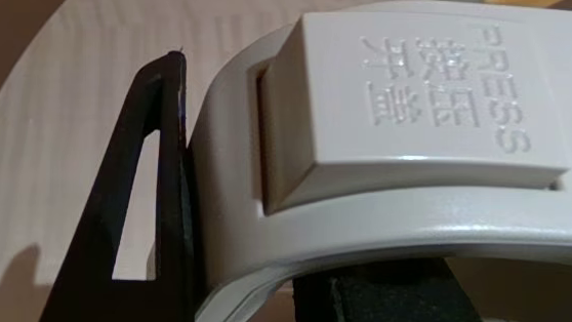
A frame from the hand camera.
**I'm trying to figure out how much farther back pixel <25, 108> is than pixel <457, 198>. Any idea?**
Approximately 25.7 centimetres.

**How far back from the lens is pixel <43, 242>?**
Approximately 30.8 centimetres.

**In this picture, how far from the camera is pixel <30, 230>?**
Approximately 31.0 centimetres.

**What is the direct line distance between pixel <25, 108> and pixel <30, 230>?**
Approximately 7.1 centimetres.

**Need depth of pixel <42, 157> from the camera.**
Approximately 32.9 centimetres.

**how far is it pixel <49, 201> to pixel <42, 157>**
Approximately 2.6 centimetres.

